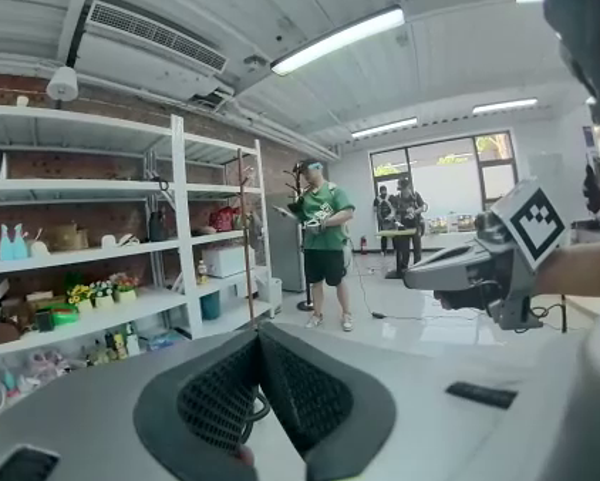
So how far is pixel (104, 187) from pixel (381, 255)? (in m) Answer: Looks like 5.4m.
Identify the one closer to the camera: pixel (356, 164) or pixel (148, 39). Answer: Pixel (148, 39), it seems.
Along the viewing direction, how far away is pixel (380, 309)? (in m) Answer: Its depth is about 2.4m.
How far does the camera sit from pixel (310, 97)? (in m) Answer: It's roughly 2.9m from the lens.
